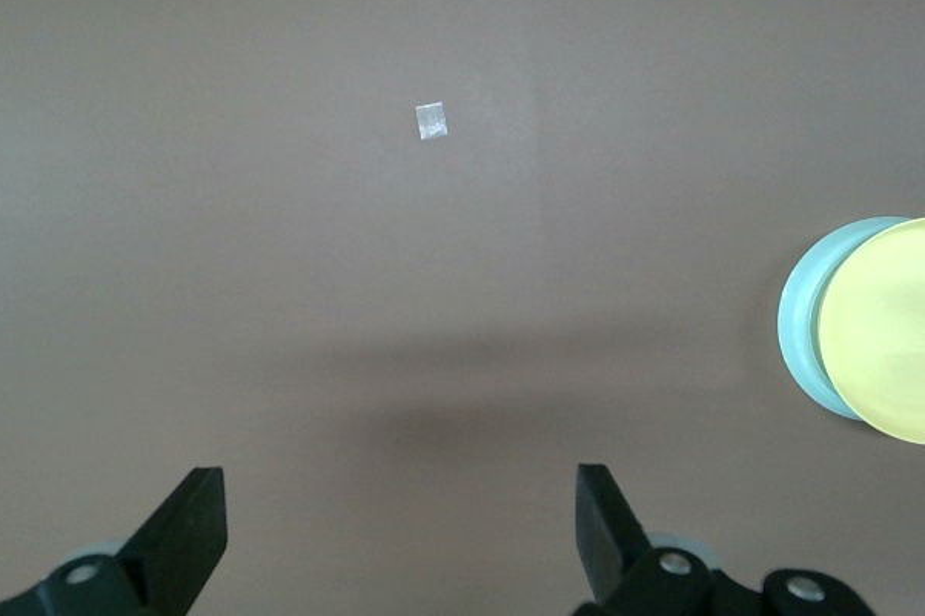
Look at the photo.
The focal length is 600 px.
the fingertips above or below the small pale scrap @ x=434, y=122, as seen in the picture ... Below.
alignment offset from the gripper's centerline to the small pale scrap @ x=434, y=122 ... Right 0.006 metres, up 0.146 metres.
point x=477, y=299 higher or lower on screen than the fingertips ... Higher.
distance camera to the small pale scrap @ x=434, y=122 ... 0.521 metres.
